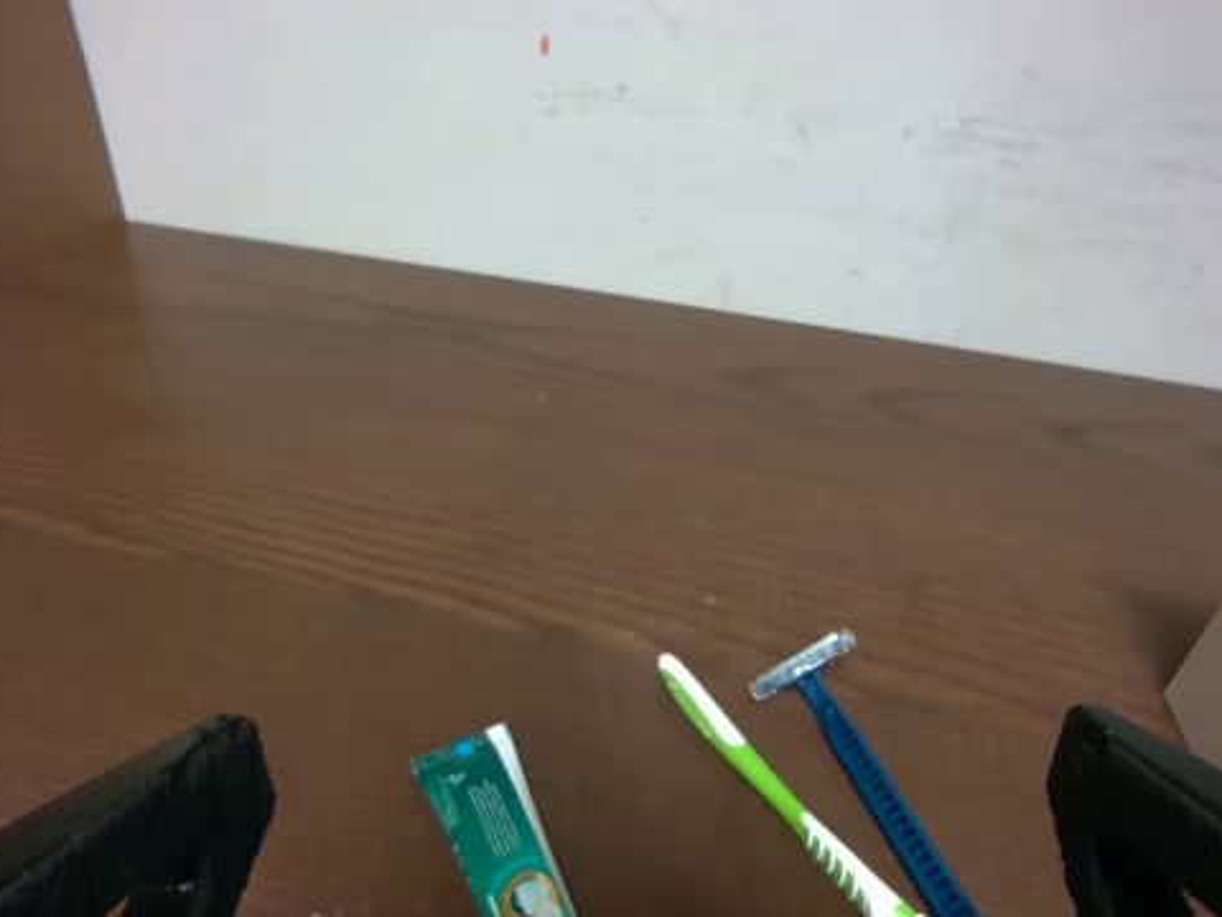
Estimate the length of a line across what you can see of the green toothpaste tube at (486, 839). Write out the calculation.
Actual size ≈ 2.5 cm
Edges: (457, 851), (537, 819)
Apparent size = √((537 − 457)² + (851 − 819)²) = 86 px
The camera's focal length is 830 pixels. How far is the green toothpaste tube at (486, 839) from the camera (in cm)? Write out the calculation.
Depth = focal length × actual size ÷ apparent size = 830 × 2.5 ÷ 86 = 24.1 cm
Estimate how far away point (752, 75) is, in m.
0.525
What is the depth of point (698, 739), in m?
0.296
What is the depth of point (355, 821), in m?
0.260
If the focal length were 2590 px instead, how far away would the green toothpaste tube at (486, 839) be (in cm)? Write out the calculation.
Depth = focal length × actual size ÷ apparent size = 2590 × 2.5 ÷ 86 = 75.3 cm
